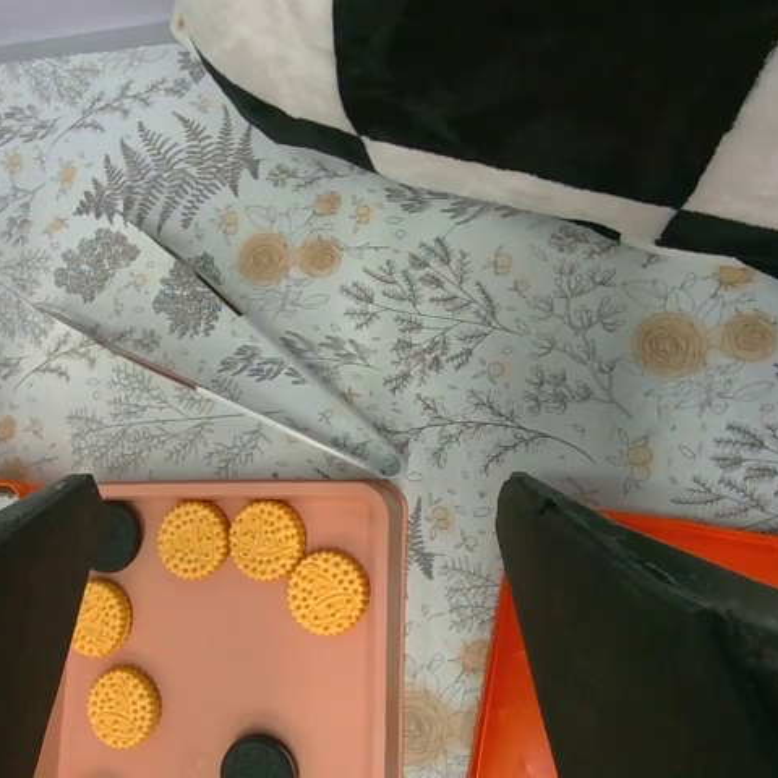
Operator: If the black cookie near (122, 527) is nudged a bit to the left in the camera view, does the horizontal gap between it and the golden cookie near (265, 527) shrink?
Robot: No
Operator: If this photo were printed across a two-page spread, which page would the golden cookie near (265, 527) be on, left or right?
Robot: Left
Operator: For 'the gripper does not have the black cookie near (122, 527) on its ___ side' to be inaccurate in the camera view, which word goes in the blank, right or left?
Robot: Left
